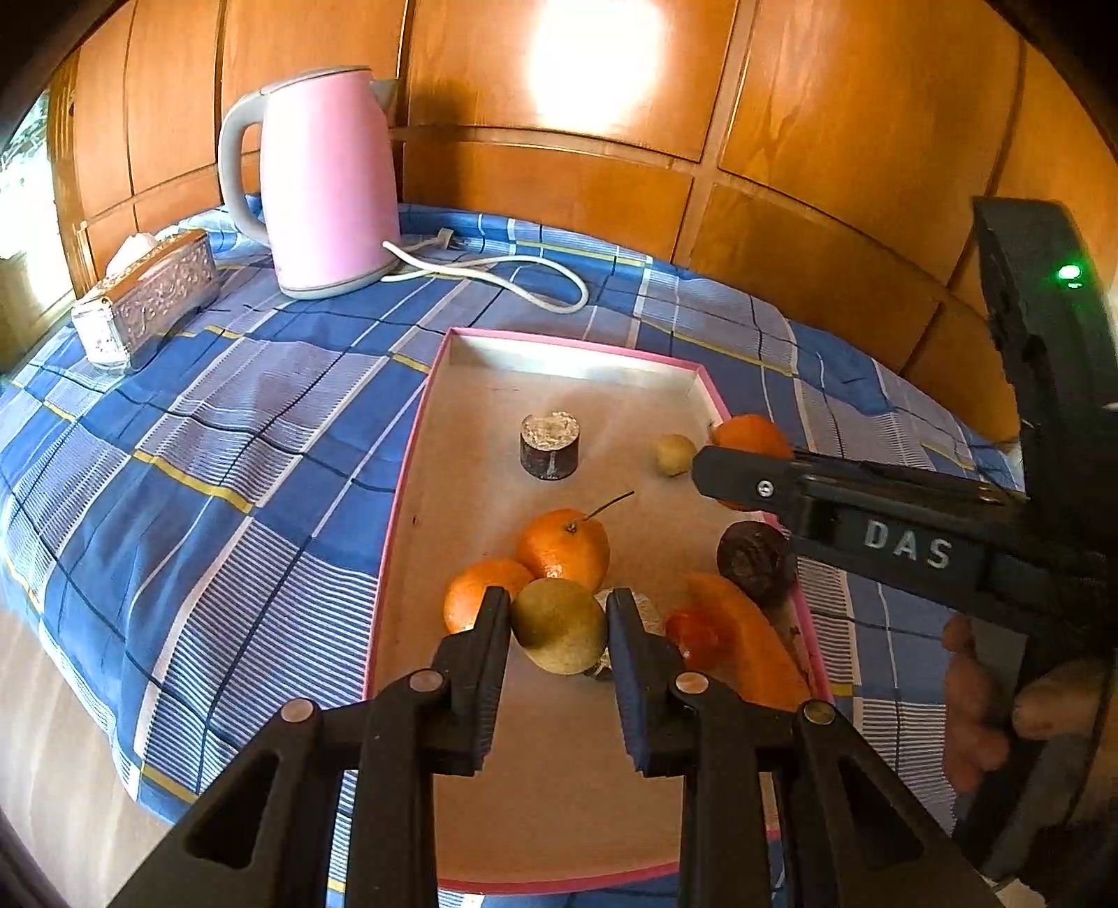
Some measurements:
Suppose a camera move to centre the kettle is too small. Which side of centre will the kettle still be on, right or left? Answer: left
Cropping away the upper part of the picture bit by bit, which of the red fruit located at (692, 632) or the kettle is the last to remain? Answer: the red fruit
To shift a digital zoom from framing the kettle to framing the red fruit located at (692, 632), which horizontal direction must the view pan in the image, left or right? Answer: right
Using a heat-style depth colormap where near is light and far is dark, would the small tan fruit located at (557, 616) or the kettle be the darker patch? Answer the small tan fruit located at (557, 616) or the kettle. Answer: the kettle
